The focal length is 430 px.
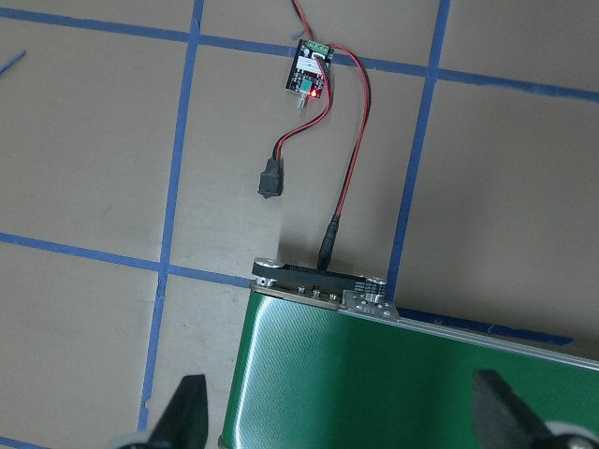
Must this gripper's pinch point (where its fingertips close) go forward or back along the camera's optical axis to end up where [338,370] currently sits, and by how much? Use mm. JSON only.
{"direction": "forward", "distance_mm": 220}

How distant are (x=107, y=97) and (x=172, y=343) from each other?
0.271 metres

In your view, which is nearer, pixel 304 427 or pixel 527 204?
pixel 304 427

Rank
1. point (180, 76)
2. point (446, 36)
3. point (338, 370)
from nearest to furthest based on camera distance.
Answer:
point (338, 370)
point (446, 36)
point (180, 76)

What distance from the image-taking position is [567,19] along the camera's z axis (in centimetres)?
40.6

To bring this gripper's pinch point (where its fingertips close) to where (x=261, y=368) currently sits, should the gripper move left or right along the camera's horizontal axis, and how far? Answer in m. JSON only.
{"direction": "left", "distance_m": 0.048}

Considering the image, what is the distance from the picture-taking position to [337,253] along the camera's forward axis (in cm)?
44.4

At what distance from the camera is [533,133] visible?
418 mm

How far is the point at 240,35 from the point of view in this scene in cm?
43.5

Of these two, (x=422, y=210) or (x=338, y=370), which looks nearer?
(x=338, y=370)

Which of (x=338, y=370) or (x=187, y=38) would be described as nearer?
(x=338, y=370)

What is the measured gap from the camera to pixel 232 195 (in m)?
0.450

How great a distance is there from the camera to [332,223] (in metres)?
0.439

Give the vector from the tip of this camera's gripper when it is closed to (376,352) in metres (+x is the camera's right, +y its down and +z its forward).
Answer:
(0.052, 0.052, 0.216)

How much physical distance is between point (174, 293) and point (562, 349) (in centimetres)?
40.2

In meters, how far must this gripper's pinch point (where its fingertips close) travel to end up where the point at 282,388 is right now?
0.244

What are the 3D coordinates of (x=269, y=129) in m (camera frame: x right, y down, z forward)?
(-0.033, -0.098, 0.441)

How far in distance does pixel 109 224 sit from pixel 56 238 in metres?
0.063

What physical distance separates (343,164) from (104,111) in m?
0.256

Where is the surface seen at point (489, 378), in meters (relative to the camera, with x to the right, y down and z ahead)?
(0.059, 0.047, 0.135)

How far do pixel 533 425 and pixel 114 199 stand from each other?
1.460ft

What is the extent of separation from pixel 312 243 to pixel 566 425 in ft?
0.896

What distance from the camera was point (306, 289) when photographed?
39.6 cm

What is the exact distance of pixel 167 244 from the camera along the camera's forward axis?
0.462 meters

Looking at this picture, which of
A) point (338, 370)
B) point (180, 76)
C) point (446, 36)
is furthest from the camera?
point (180, 76)

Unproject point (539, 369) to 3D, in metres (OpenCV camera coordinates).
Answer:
(0.199, 0.120, 0.363)

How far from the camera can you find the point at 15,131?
46.8 centimetres
